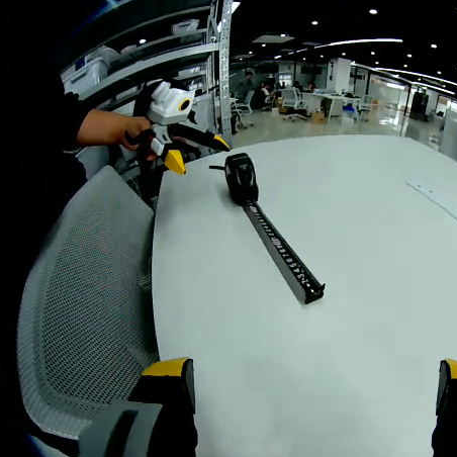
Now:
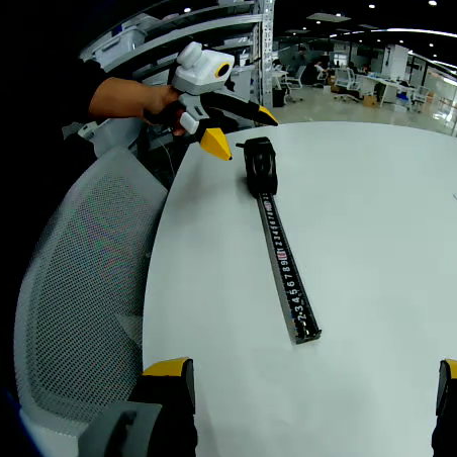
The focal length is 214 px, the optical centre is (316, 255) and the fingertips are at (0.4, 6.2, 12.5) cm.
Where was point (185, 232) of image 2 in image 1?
[180, 239]
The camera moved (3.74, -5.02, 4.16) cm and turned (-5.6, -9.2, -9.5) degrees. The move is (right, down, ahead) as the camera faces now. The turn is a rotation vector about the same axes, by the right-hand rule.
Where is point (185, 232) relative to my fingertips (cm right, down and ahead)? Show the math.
Same point in image 1: (180, 239)
Lens distortion: large, but it mostly cancels out here
With the camera's turn undone = (180, 239) rotated by (5.6, 9.2, 9.5) degrees = (228, 202)
Parallax in x = 228 - 185 = 43 px
Pixels from centre = 228 - 316 = -88 px
Depth = (focal length · move right - pixels from centre · move ahead) / parallax = (214 · 3.74 - (-88) · 4.16) / 43 = (800.36 - (-366.08)) / 43 = 1166.44 / 43 = 27.1 cm
Right of the camera ≈ -19.1 cm
Down from the camera ≈ -3.5 cm
From the fingertips = (right, down, depth) - fingertips = (-19.1, -3.5, 27.1) - (0.4, 6.2, 12.5) = (-19.5, -9.7, 14.6) cm
Between the fingers? no
